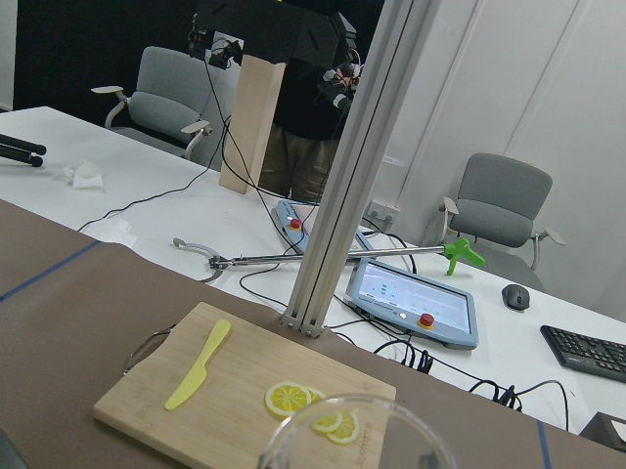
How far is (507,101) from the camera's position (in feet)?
7.480

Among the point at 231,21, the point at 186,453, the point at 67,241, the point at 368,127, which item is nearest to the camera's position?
the point at 186,453

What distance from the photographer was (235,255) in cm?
107.5

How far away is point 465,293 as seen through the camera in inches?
44.82

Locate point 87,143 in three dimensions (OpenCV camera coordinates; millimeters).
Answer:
(-706, -280, 1408)

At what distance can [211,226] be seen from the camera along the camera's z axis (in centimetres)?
117.0

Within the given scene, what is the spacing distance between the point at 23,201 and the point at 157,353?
674mm

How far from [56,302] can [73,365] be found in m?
0.130

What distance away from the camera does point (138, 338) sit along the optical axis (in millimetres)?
637

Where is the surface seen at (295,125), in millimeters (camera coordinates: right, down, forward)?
(-66, -387, 1625)

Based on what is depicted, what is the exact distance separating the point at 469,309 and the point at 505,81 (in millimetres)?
1600

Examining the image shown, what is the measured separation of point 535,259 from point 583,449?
1.779 metres

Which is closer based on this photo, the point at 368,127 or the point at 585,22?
the point at 368,127

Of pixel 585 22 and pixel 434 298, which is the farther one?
pixel 585 22

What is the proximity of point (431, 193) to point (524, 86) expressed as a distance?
0.709m

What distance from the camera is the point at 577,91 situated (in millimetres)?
2187

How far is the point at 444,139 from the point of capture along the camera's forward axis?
95.57 inches

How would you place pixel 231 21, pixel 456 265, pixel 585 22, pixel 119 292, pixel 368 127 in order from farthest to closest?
1. pixel 585 22
2. pixel 456 265
3. pixel 231 21
4. pixel 119 292
5. pixel 368 127

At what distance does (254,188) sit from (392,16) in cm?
95.1

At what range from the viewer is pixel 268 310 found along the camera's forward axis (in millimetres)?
759

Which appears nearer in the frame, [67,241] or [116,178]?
[67,241]

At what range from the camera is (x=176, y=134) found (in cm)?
236.8

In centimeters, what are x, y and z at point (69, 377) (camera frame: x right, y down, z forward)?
(-30.0, 17.8, 55.5)
